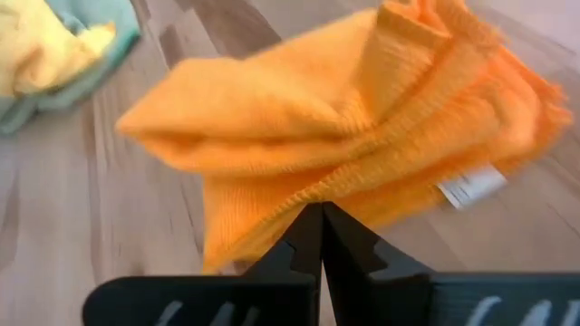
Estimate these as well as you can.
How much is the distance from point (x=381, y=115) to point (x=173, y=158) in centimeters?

9.9 centimetres

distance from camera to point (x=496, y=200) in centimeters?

11.0 centimetres

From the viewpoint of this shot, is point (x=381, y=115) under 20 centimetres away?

Yes

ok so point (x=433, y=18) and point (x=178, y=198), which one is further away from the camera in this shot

Point (x=178, y=198)

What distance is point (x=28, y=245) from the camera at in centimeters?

23.0 centimetres

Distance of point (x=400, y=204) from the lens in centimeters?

12.2 centimetres

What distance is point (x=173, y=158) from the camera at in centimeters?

14.4 centimetres

